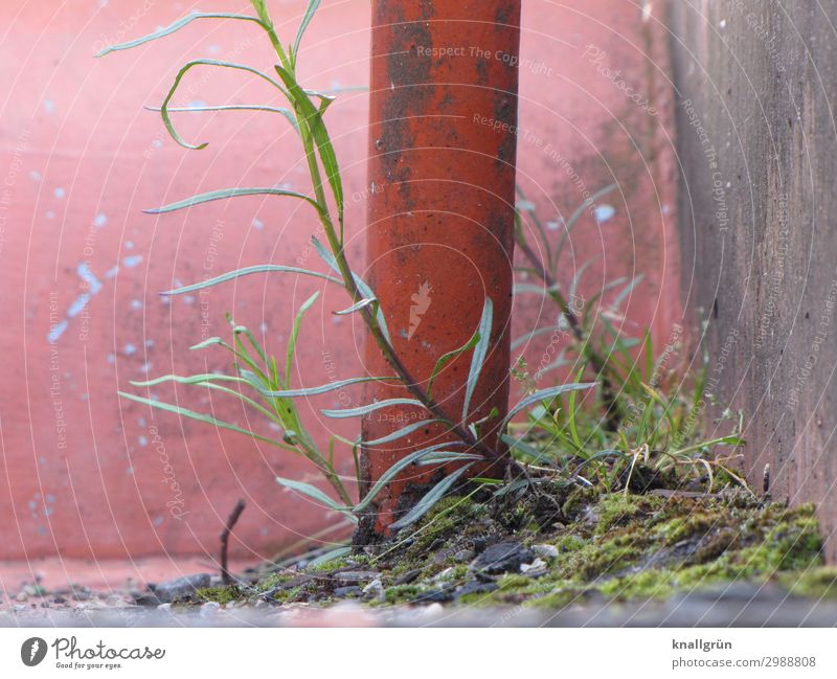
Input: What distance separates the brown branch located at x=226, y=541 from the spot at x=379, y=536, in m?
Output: 0.143 metres
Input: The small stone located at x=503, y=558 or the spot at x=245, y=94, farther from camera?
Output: the spot at x=245, y=94
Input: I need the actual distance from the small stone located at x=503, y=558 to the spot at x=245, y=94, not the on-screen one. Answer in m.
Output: 0.374 metres
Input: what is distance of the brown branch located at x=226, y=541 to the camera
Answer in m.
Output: 0.700 metres
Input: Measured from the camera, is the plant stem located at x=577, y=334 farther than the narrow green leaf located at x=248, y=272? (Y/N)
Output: Y
